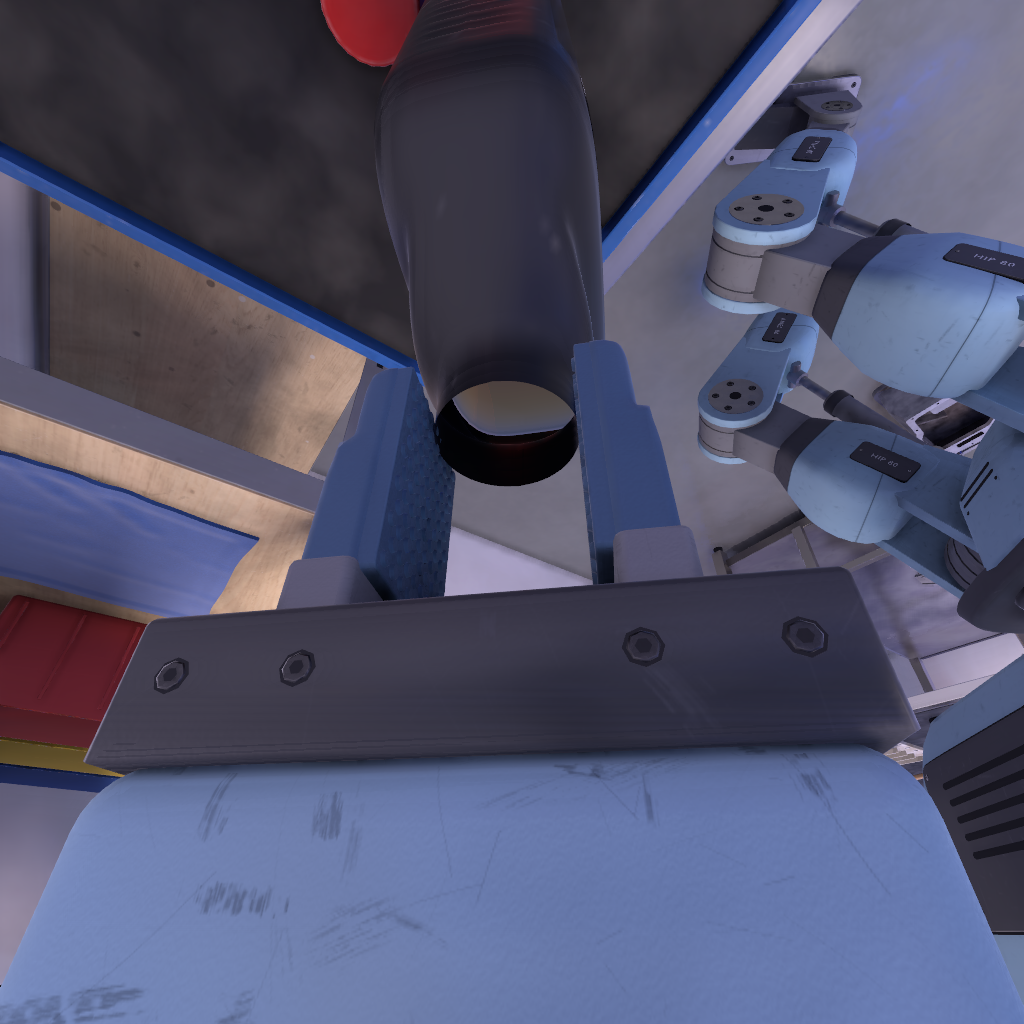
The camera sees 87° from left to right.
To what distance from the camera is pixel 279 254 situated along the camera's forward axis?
0.303 m

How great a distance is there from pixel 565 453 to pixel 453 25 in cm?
11.0

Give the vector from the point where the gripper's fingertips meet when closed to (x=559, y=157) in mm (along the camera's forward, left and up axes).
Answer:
(-12, -12, 56)

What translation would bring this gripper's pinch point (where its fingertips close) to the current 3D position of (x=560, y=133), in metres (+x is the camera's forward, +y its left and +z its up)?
(-0.013, -0.012, 0.060)

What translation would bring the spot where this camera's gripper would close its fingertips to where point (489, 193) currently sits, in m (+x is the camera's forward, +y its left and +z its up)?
(-0.013, 0.004, 0.047)

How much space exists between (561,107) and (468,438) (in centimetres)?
7.8

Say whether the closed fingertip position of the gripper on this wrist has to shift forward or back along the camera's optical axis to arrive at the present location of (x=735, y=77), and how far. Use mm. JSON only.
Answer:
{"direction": "forward", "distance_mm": 103}

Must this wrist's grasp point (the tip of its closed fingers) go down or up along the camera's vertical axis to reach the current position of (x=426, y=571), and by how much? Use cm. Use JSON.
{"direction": "down", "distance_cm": 3.5}

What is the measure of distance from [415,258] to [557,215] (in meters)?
0.034

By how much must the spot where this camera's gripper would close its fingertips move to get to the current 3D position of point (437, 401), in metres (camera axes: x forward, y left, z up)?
(-0.001, 0.017, 0.004)

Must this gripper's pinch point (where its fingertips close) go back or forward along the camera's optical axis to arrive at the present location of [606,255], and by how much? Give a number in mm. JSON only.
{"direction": "forward", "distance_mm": 163}

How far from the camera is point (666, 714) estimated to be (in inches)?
2.25

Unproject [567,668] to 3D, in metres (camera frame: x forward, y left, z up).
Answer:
(0.062, -0.006, -0.018)

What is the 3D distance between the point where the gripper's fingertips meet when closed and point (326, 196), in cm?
22.8

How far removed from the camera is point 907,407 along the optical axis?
4.837 feet

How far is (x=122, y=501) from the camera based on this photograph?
0.491m

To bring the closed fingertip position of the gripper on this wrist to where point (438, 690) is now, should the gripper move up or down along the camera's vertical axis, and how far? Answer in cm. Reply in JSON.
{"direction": "down", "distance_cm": 4.4}

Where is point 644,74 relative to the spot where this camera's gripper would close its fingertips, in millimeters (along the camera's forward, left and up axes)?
(109, -61, 173)

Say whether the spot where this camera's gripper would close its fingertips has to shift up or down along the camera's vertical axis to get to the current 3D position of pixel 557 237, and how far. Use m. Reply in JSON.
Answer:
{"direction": "up", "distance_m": 0.039}

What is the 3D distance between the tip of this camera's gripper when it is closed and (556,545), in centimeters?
210.2
